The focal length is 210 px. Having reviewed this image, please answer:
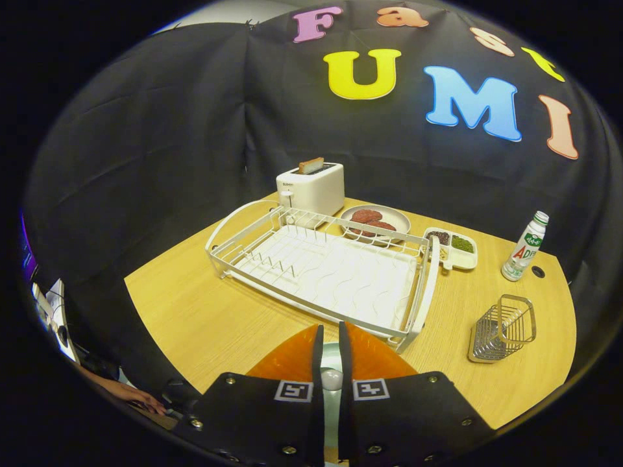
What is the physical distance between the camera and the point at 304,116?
74.9 cm

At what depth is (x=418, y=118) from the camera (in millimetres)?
556

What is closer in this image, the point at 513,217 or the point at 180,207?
the point at 513,217

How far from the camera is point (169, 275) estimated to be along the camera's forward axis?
441 mm

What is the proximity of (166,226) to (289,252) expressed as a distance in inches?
24.04

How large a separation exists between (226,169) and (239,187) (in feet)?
0.414

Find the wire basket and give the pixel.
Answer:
[503, 327]

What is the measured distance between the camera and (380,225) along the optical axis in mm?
552

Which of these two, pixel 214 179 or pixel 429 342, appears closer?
pixel 429 342

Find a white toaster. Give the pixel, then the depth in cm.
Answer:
(312, 189), 51.3 cm

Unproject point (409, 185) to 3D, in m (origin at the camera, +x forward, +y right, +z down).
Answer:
(0.697, 0.349, -0.206)

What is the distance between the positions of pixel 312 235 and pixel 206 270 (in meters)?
0.281

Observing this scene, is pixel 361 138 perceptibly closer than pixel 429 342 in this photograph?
No

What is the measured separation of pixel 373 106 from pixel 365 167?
0.282 metres

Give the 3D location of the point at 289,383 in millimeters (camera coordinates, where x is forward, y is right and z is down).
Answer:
(64, -11, 68)

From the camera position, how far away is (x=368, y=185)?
0.785 m

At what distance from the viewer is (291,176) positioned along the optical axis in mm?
527

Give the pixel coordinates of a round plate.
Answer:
[393, 217]

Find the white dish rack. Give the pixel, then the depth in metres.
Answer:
(328, 272), 0.410 metres

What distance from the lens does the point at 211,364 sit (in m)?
0.234

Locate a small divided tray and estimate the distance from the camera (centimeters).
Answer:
(464,259), 40.3 centimeters

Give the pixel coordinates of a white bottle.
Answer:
[525, 246]

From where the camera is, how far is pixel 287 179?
0.517 metres
